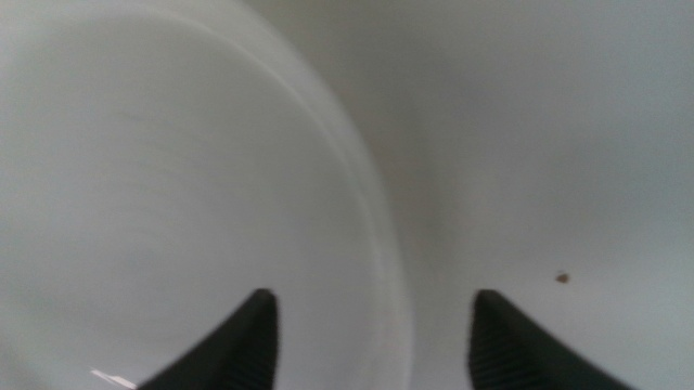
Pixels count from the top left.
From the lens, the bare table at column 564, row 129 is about 14.5 centimetres away.
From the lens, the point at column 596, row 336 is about 15.1 centimetres away.
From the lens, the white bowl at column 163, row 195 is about 17.9 centimetres away.
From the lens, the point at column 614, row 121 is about 14.1 centimetres away.
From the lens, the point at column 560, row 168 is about 14.7 centimetres away.
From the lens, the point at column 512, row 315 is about 10.0 centimetres away.
